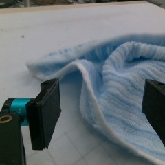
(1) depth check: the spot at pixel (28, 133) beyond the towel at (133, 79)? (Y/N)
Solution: N
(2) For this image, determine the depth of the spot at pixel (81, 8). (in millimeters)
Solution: From the viewpoint of this photo, the spot at pixel (81, 8) is 384 mm away.
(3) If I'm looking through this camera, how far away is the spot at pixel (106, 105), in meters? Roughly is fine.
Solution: The spot at pixel (106, 105) is at a depth of 0.11 m.
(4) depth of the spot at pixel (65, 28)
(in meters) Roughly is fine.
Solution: The spot at pixel (65, 28) sits 0.28 m from the camera.
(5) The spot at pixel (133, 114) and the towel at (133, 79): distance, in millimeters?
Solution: As the crow flies, the spot at pixel (133, 114) to the towel at (133, 79) is 31 mm.
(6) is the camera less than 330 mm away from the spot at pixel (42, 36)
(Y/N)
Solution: Y
